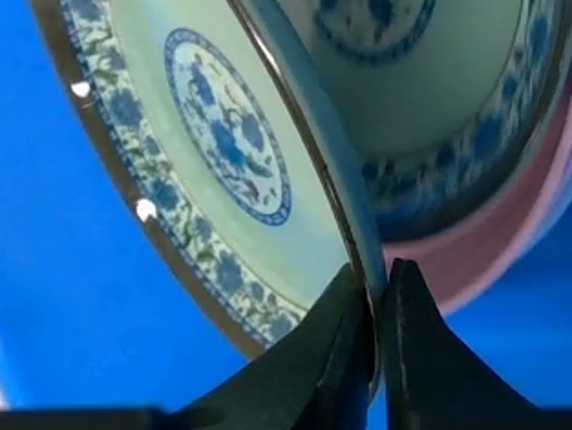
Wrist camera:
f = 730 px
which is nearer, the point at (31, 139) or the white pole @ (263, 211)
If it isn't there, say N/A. N/A
Distance between the blue-patterned plate @ (176, 105) and the point at (357, 200) please
Measure in centimetres. A rough figure will do. Number only. If it isn't there, say N/A. 9
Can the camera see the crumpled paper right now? no
